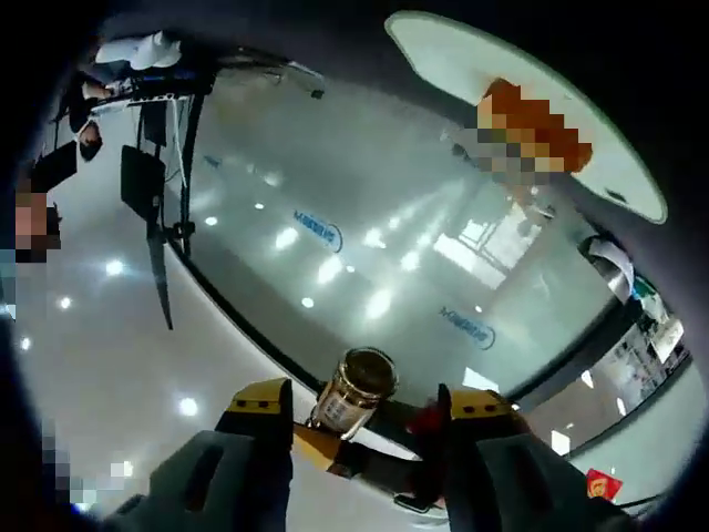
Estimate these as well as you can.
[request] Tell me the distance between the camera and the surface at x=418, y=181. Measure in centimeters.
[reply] 63.6 centimeters
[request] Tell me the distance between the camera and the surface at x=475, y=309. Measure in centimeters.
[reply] 70.7 centimeters
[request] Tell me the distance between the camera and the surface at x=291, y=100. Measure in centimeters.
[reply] 67.7 centimeters
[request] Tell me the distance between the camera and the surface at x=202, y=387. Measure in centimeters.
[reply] 105.0 centimeters
